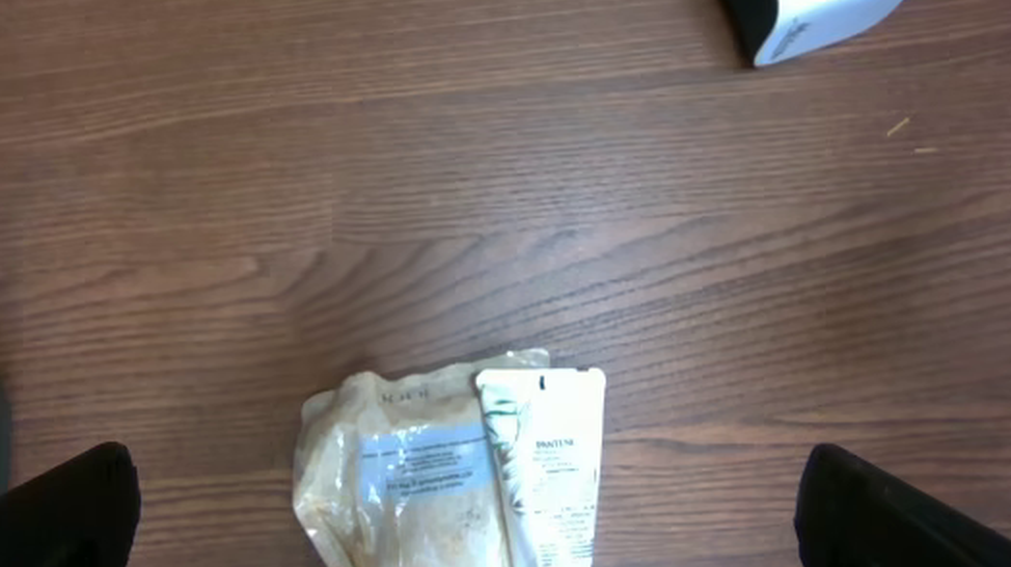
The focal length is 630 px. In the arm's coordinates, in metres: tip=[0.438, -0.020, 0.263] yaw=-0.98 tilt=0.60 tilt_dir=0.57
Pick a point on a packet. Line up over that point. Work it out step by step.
Packet: pixel (398, 508)
Where the gripper would land: (447, 385)
Offset right in the picture ≈ -0.025 m
Offset up in the picture ≈ -0.062 m
Picture right, in the arm's axes = (cos(yaw), sin(yaw)) = (cos(-0.98), sin(-0.98)) = (0.557, -0.830)
Picture up, in the arm's axes = (-sin(yaw), cos(yaw)) = (0.830, 0.557)
Move = offset right × picture right + offset up × picture up = -0.025 × (0.557, -0.830) + (-0.062) × (0.830, 0.557) = (-0.065, -0.014) m
New position = tip + move = (0.438, -0.020) + (-0.065, -0.014) = (0.373, -0.034) m
Distance to move = √((-0.065)² + (-0.014)²) = 0.066 m
Lined up before moving (within 0.02 m)? 0.066 ≥ 0.02, so no
